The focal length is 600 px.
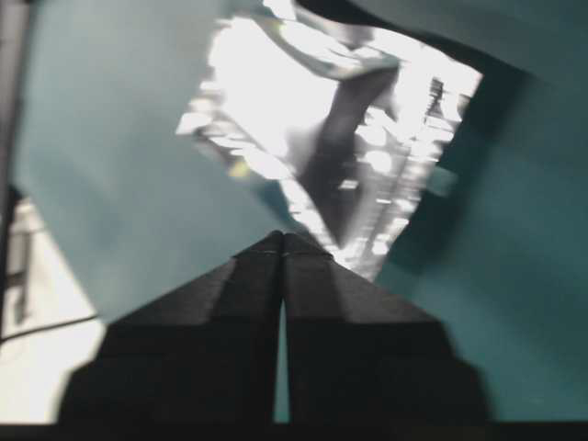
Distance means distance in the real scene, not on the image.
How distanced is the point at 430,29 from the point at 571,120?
79mm

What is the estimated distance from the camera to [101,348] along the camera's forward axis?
0.085 m

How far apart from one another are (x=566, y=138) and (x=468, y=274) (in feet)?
0.228

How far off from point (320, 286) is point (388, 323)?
0.021 m

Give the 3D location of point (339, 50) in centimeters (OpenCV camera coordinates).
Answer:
(2.5, -9.2, 30.7)

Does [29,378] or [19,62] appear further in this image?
[29,378]

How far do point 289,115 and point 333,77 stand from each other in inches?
1.53

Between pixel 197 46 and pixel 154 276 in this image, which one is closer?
pixel 197 46

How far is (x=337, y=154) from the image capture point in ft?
1.032

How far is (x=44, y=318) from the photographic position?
7.483 ft

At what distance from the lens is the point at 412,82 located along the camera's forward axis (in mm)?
275

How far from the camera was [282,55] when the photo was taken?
13.39 inches

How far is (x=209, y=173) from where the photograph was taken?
1.337 ft

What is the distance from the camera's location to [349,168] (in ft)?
1.014

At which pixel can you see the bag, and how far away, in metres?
(331, 138), 0.317 metres

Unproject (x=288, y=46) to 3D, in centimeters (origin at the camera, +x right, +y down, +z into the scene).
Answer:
(-0.1, -10.3, 33.6)

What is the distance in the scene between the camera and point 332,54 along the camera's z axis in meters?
0.311
